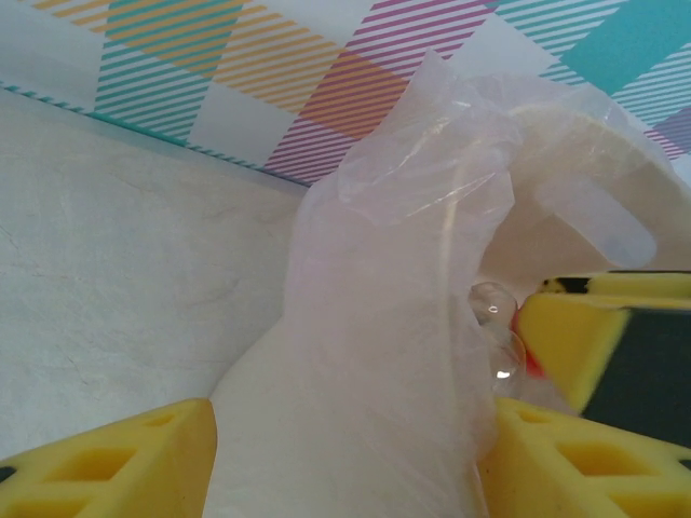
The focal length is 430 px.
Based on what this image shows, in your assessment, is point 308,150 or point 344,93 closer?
point 344,93

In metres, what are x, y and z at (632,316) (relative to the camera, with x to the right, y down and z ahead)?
(0.080, 0.015, 0.115)

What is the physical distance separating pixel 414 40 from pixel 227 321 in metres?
0.29

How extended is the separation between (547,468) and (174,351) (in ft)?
1.08

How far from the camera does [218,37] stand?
34.4 centimetres

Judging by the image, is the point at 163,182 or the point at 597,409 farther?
the point at 163,182

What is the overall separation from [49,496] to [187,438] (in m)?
0.02

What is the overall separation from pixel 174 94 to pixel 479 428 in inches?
15.77

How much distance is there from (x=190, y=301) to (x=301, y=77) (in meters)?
0.22

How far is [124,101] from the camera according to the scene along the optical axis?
39.2cm

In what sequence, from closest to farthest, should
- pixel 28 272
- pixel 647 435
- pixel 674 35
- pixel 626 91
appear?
pixel 647 435
pixel 28 272
pixel 674 35
pixel 626 91

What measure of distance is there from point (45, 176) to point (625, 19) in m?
0.50

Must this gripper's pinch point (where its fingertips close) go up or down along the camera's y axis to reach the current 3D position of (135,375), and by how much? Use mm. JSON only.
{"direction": "down", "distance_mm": 52}

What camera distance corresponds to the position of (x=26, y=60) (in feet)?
1.16

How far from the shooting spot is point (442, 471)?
0.313ft

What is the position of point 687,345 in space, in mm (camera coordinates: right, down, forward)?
(91, 22, 110)

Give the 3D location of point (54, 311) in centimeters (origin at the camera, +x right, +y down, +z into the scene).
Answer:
(-21.0, 3.8, 31.0)

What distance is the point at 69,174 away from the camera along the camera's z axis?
1.168 ft

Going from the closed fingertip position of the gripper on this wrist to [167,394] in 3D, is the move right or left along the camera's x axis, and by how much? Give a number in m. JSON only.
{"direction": "left", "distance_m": 0.134}

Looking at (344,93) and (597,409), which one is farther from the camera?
(344,93)

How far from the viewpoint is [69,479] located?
0.07m

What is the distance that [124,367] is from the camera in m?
0.32

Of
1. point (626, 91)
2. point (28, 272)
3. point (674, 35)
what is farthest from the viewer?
point (626, 91)

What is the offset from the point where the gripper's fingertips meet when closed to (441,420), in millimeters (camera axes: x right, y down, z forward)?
(22, 0, 1)

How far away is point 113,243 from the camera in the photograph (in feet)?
1.16

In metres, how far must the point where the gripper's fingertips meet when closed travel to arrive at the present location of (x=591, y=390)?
0.08

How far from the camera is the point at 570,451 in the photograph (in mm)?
69
